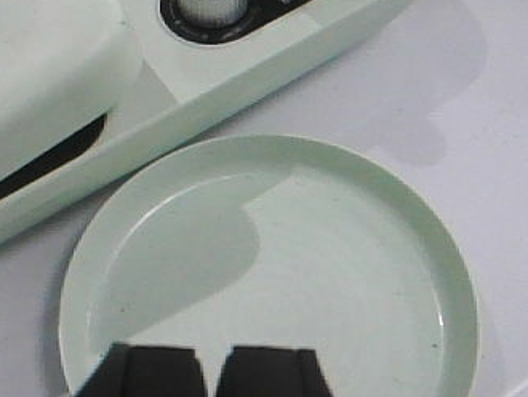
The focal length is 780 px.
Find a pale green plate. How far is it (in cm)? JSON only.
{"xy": [264, 240], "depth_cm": 37.7}
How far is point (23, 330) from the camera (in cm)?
36.5
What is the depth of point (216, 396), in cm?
10.8
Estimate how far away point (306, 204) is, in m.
0.386
